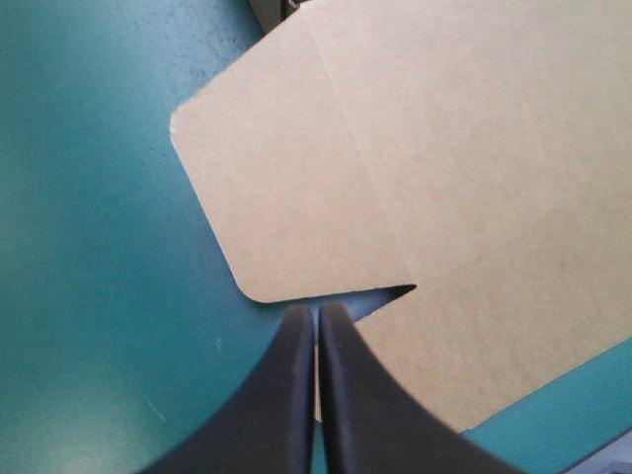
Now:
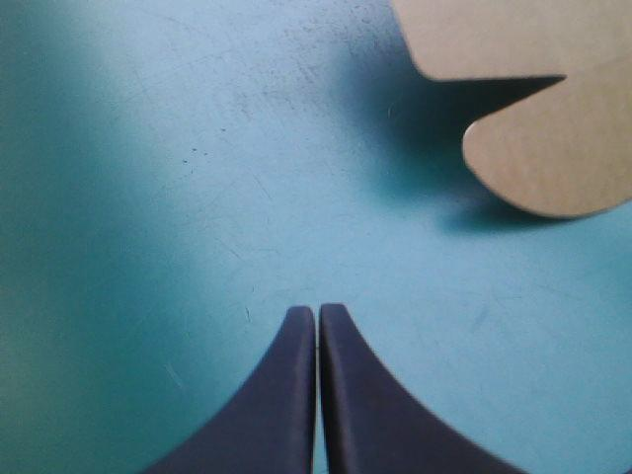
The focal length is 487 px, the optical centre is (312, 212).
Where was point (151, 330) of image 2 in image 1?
[128, 365]
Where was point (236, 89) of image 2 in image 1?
[193, 65]
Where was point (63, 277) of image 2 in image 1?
[31, 309]
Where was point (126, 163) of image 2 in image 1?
[78, 168]
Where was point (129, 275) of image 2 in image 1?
[99, 305]
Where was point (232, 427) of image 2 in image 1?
on the gripper
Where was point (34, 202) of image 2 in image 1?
out of view
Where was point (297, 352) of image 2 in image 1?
on the gripper
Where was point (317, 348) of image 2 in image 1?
on the gripper
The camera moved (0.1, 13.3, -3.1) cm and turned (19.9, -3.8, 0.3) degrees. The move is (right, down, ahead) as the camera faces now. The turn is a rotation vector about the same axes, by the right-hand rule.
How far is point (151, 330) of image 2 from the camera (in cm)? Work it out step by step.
Same point in image 1: (128, 365)
Lens distortion: small
Without the rotation = (128, 365) rotated by (-19.9, 3.8, -0.3) degrees = (134, 577)
Parallax in y = 577 - 330 = 247 px
Pixels from centre = 577 - 212 = 365 px
Depth = (focal length · move down - pixels from centre · move ahead) / parallax = (487 · 13.3 - 365 · (-3.1)) / 247 = (6477.1 - (-1131.5)) / 247 = 7608.6 / 247 = 30.8 cm
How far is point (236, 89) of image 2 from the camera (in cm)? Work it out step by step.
Same point in image 1: (193, 65)
Lens distortion: small
Without the rotation = (193, 65) rotated by (-19.9, 3.8, -0.3) degrees = (231, 240)
Parallax in y = 240 - 89 = 151 px
Pixels from centre = 240 - 212 = 28 px
Depth = (focal length · move down - pixels from centre · move ahead) / parallax = (487 · 13.3 - 28 · (-3.1)) / 151 = (6477.1 - (-86.8)) / 151 = 6563.9 / 151 = 43.5 cm
